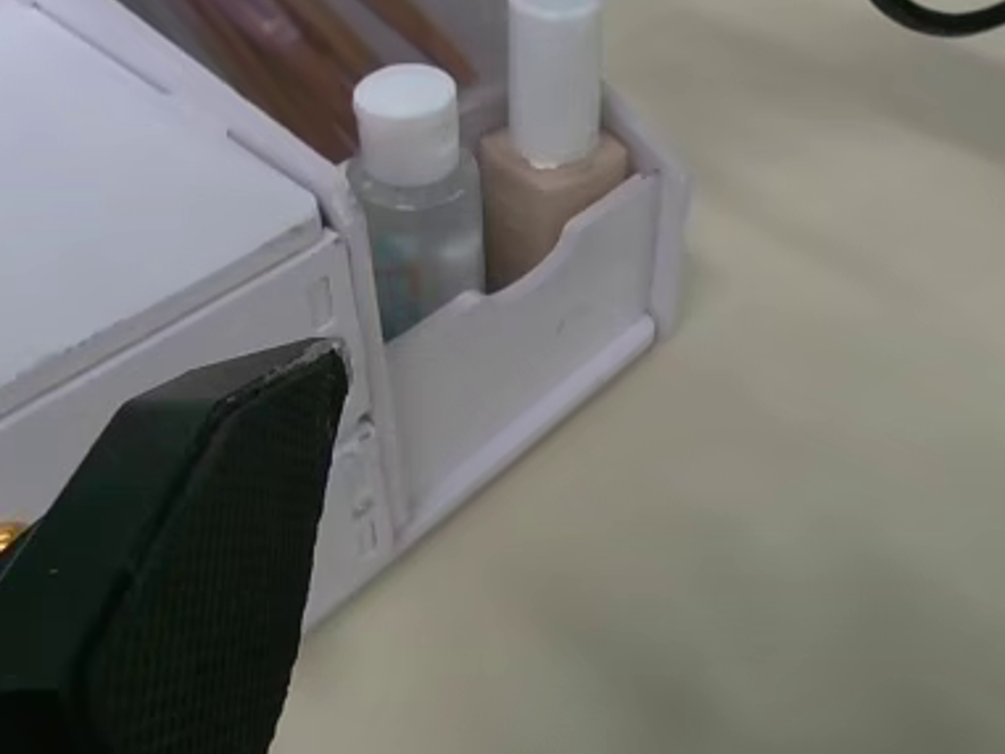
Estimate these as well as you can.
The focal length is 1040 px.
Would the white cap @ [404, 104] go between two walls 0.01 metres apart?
No
